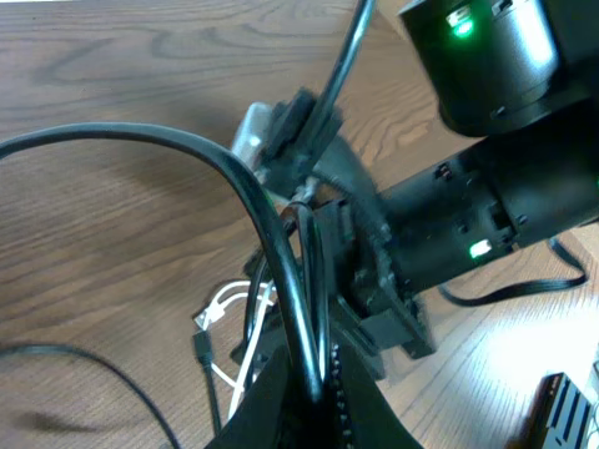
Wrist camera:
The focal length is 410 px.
- Pixel [371, 86] to pixel [409, 392], how far?
A: 505 millimeters B: 1143 millimeters C: 335 millimeters D: 760 millimeters
- A
- Does the gap between the lens and pixel [97, 349] exceed 800 millimeters?
A: Yes B: No
- B
- Please determine how far apart pixel [493, 151] and pixel [438, 178] are.
A: 27 millimeters B: 50 millimeters
- A
